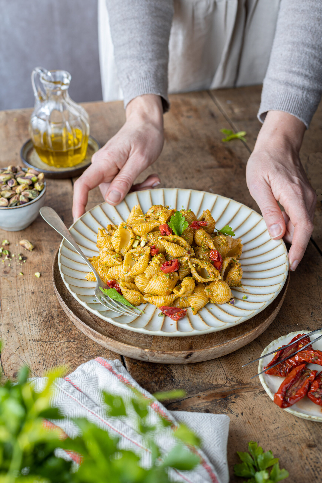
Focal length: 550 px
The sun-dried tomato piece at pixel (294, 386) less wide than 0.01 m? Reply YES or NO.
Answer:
NO
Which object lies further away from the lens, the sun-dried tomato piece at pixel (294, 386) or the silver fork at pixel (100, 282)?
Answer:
silver fork
